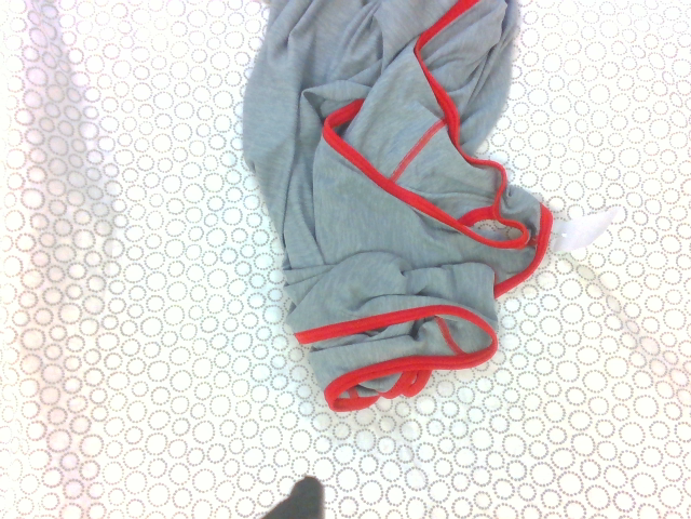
Input: The spot at pixel (188, 35) — depth? In mm, please. No need to be exact.
Output: about 517 mm
Input: In three-dimensional space, how far apart are the spot at pixel (539, 473) and the spot at pixel (239, 42)? In mm, please. No need to be exact.
Output: about 392 mm
Input: Find a small white tag and give the pixel. It may not be in the frame, in which case answer "None".
Output: (584, 229)
